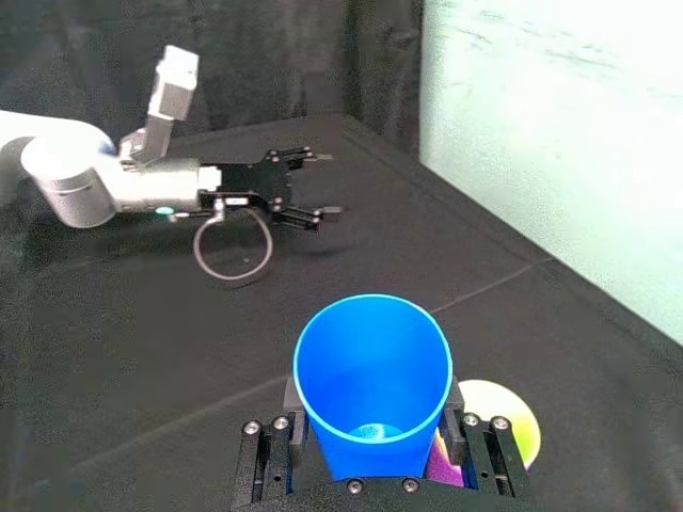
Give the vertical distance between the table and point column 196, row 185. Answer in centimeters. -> 11.9 cm
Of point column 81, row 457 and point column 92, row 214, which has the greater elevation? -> point column 92, row 214
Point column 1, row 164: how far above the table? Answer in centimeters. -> 14.7 cm
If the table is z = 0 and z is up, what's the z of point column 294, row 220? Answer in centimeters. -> 8.2 cm
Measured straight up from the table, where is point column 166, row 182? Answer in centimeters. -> 12.5 cm
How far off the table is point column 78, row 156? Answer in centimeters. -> 15.5 cm
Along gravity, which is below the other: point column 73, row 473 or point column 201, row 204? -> point column 73, row 473
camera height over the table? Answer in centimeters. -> 33.5 cm
